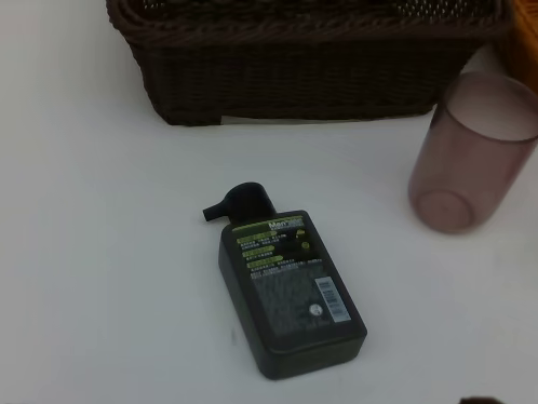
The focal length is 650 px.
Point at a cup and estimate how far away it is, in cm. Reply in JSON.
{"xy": [475, 150], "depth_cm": 41.0}
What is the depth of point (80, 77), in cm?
56.8
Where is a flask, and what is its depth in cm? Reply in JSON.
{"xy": [288, 291], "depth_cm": 39.6}
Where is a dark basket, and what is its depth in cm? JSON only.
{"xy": [310, 77], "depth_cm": 49.6}
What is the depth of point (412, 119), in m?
0.559
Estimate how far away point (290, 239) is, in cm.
42.0
